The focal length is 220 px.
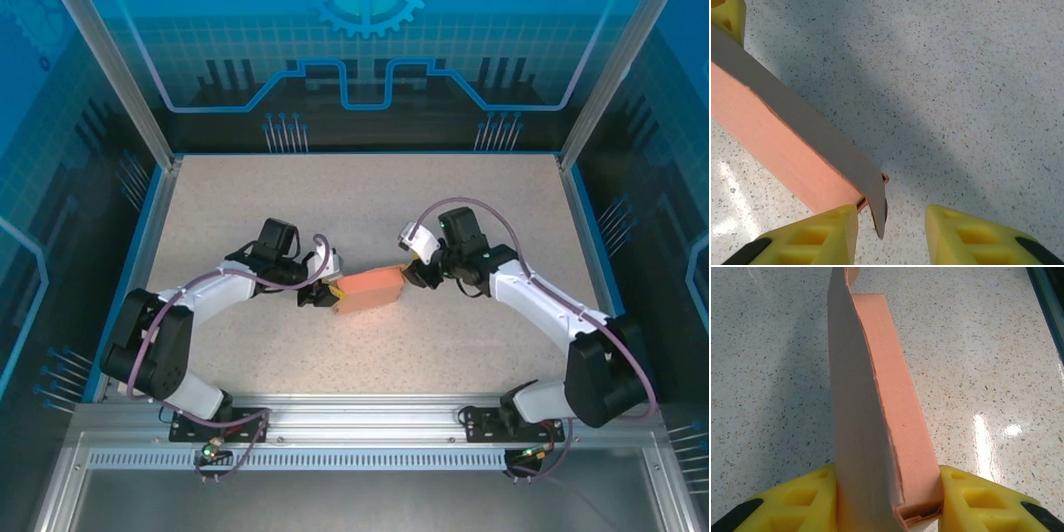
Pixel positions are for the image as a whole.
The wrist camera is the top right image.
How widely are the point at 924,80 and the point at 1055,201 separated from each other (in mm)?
194

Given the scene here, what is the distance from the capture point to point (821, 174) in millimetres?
110

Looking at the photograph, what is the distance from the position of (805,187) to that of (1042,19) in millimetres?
371

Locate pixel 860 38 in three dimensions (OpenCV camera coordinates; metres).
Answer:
(-0.035, -0.122, 0.274)

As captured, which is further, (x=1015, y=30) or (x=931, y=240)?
(x=1015, y=30)

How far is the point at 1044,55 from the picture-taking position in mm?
282

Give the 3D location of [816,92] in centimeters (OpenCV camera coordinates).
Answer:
(-8.2, -4.9, 24.9)

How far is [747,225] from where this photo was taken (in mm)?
204

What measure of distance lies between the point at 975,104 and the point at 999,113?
0.03 m

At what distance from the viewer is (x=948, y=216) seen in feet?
0.26

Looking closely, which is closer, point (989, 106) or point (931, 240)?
point (931, 240)

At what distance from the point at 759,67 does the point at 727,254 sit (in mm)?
179

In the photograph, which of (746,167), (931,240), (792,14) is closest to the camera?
(931,240)

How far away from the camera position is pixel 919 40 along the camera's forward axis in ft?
0.91

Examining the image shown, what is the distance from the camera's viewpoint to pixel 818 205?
0.393 feet

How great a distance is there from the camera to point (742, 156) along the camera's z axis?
22.3 cm

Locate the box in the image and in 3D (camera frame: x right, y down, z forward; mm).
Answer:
(777, 138), at (-59, 2, 114)

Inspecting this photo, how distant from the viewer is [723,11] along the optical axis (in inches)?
4.98
